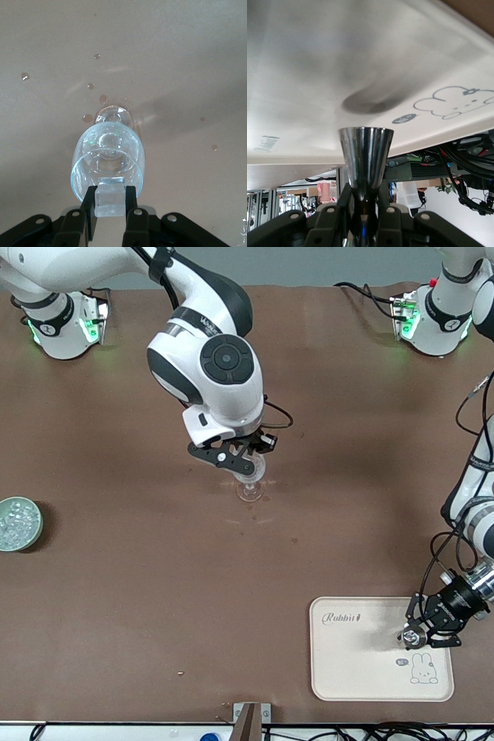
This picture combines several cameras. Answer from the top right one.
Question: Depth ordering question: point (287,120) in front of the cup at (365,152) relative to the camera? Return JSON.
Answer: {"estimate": false}

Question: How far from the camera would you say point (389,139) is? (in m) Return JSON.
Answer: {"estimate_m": 0.138}

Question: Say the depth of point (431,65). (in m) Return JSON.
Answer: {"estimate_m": 0.104}

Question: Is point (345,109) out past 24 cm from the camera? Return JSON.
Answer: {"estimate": false}

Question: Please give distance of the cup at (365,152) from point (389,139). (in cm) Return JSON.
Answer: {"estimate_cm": 2.0}

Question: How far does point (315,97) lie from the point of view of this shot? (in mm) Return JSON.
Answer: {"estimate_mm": 128}

